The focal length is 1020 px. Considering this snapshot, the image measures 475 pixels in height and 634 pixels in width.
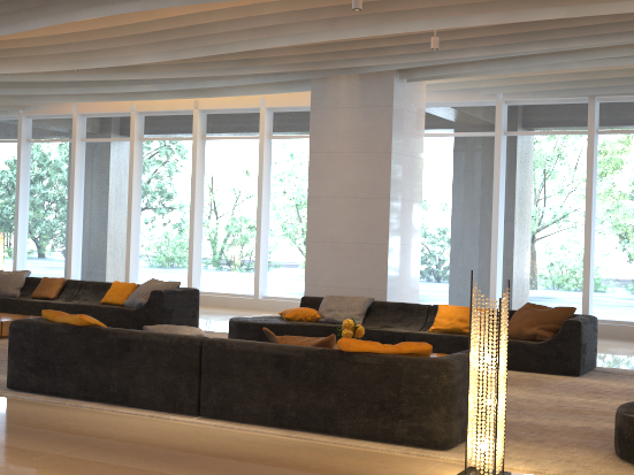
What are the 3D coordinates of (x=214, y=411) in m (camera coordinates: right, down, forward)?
(-0.74, 1.24, 7.30)

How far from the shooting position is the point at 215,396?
287 inches

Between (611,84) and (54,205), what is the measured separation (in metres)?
10.8

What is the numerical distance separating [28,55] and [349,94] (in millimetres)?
4502

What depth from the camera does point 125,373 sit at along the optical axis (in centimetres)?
765

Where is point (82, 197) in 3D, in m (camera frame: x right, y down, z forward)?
(-4.54, -0.78, 19.50)

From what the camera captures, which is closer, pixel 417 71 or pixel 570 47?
pixel 570 47

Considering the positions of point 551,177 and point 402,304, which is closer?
point 402,304

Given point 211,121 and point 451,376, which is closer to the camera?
point 451,376

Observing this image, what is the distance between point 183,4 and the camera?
9641 millimetres

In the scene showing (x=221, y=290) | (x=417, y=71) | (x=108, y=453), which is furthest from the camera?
(x=221, y=290)

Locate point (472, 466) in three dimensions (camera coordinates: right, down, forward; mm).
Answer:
(909, 1345, 6080)

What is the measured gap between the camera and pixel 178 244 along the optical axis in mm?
18501

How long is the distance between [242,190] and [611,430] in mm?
11143

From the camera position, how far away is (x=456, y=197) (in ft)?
53.3

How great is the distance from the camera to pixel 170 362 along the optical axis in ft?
24.5

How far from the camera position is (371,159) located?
1397 cm

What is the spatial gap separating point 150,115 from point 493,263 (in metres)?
7.08

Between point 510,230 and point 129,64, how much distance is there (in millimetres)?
6382

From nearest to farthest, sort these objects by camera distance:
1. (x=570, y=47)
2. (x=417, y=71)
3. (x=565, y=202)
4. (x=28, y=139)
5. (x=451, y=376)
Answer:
(x=451, y=376)
(x=570, y=47)
(x=417, y=71)
(x=565, y=202)
(x=28, y=139)

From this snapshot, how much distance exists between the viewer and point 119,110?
18855mm

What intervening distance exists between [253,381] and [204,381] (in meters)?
0.41

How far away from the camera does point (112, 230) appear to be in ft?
62.9
